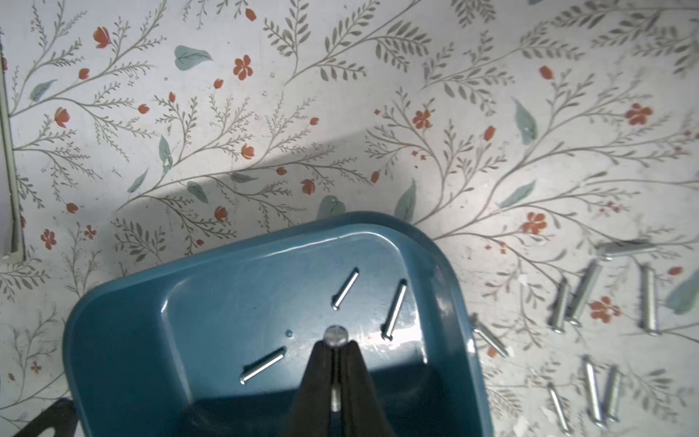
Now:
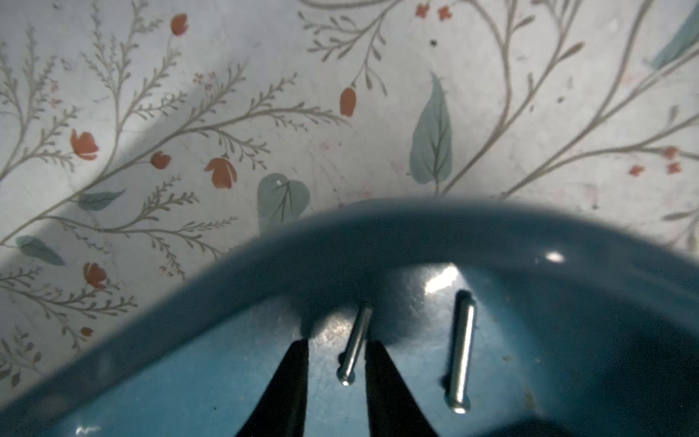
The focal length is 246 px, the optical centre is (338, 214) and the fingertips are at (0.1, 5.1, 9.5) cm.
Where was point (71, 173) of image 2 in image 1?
[235, 161]
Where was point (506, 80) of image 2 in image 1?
[442, 191]
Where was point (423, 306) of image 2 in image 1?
[382, 280]
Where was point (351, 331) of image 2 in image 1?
[343, 283]
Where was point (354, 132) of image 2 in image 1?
[374, 190]
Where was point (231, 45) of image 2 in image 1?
[333, 137]
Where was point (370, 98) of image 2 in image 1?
[384, 178]
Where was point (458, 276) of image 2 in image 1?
[403, 269]
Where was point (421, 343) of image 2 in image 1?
[376, 301]
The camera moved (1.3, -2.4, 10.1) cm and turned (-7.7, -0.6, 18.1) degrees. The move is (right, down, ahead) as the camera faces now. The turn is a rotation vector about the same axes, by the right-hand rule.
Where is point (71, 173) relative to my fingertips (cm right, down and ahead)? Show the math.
In image 1: (235, 161)
Lens distortion: small
With the camera's turn undone = (235, 161) rotated by (7.7, 0.6, -18.1) degrees = (218, 162)
Disparity in x = 218 - 71 = 147 px
Pixels from centre = 218 - 338 = -120 px
Depth = (focal length * move right - pixels from centre * move ahead) / disparity = (246 * 1.3 - (-120) * 10.1) / 147 = (319.8 - (-1212)) / 147 = 1531.8 / 147 = 10.4 cm
Right of the camera: about -11.4 cm
Down from the camera: about -1.6 cm
Offset = (right, down, depth) - fingertips = (-11.4, -1.6, 10.4) - (0.1, 5.1, 9.5) = (-11.5, -6.7, 0.9) cm
Is that point where the fingertips would close? no
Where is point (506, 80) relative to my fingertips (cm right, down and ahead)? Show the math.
In image 1: (442, 191)
Lens distortion: small
With the camera's turn undone = (442, 191) rotated by (7.7, 0.6, -18.1) degrees = (430, 124)
Disparity in x = 430 - 506 = -76 px
Pixels from centre = 430 - 338 = 92 px
Depth = (focal length * move right - pixels from centre * move ahead) / disparity = (246 * 1.3 - 92 * 10.1) / (-76) = (319.8 - 929.2) / (-76) = -609.4 / (-76) = 8.0 cm
Right of the camera: about 5.5 cm
Down from the camera: about -4.1 cm
Offset = (right, down, depth) - fingertips = (5.5, -4.1, 8.0) - (0.1, 5.1, 9.5) = (5.4, -9.2, -1.5) cm
Is that point where the fingertips would close? no
